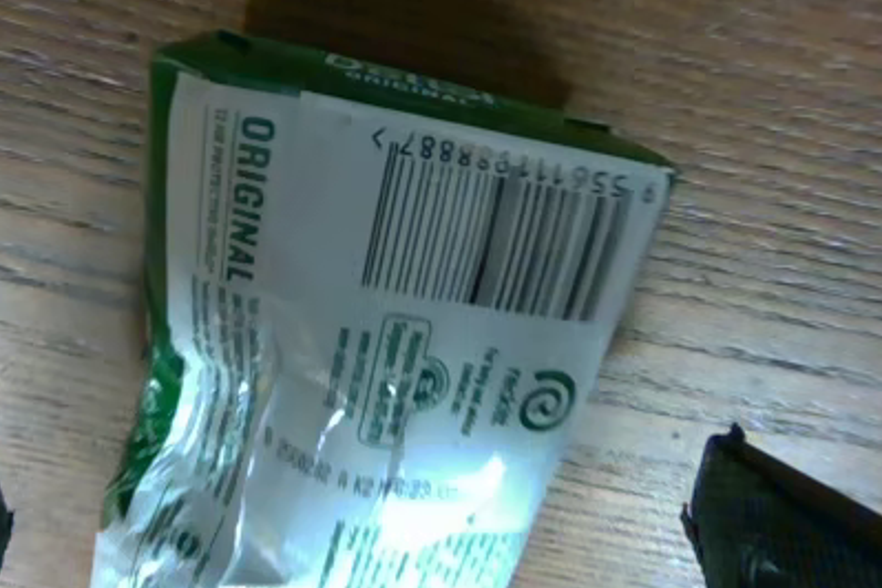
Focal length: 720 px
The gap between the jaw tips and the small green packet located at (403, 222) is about 43 millimeters.
